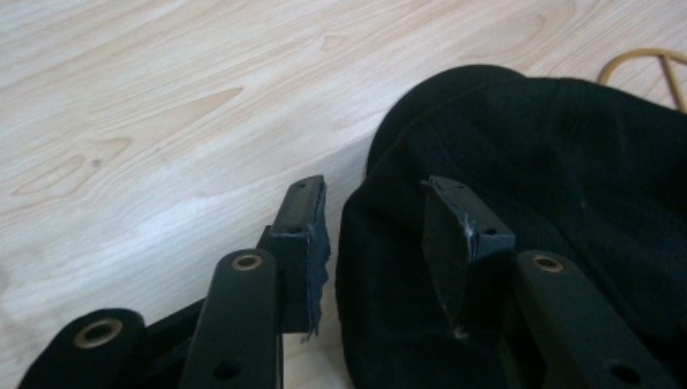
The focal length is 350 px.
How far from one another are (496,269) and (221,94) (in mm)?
197

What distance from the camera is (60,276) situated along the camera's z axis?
6.81 inches

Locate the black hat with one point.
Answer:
(527, 177)

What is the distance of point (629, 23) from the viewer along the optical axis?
12.08 inches

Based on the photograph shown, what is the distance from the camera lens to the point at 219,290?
2.52 inches

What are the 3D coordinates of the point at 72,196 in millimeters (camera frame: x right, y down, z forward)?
(-145, 1, 186)

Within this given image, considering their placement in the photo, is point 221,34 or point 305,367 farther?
point 221,34

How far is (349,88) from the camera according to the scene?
237 mm

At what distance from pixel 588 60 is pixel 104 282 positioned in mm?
370

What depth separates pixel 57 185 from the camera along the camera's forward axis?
0.186 meters

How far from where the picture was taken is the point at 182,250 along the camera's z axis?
18.6 cm

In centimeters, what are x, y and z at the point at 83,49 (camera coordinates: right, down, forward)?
(-16.0, -8.9, 21.4)

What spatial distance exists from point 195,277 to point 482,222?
15.5 centimetres

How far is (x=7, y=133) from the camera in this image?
0.190 m

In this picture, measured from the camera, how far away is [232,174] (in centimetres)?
20.4

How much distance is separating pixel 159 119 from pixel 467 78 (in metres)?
0.200

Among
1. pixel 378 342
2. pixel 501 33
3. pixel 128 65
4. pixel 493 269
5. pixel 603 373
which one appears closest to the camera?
pixel 603 373
